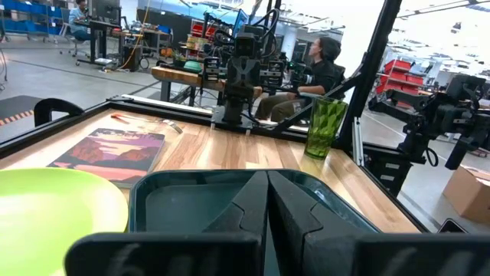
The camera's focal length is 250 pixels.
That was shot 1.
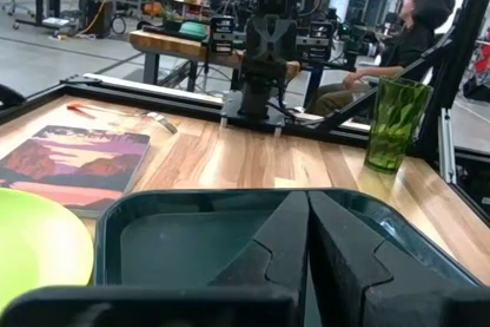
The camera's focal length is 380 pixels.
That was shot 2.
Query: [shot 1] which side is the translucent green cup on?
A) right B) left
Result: A) right
